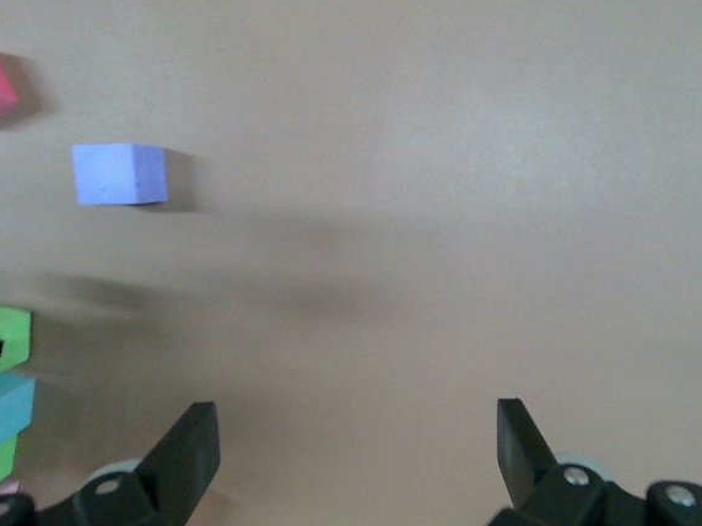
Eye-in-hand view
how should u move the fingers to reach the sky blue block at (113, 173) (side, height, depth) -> left by 26.2 cm, then up by 8.4 cm, then forward by 31.9 cm
